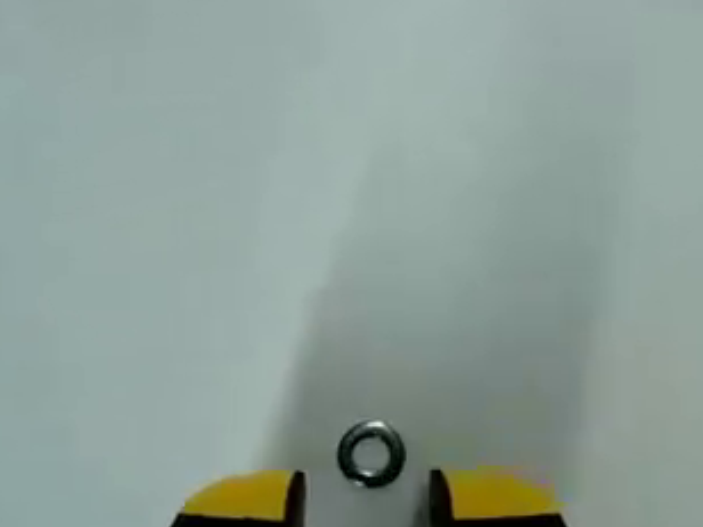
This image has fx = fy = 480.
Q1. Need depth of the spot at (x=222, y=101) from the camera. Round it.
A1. roughly 17 cm

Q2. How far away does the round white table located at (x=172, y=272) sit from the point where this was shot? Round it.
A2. roughly 15 cm

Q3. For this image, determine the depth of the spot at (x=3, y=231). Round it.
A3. roughly 16 cm

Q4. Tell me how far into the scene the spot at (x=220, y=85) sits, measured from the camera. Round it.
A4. roughly 17 cm

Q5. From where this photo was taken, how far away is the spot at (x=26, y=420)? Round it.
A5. roughly 14 cm

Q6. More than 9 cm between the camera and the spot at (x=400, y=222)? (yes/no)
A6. yes

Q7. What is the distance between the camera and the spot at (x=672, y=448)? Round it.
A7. roughly 12 cm

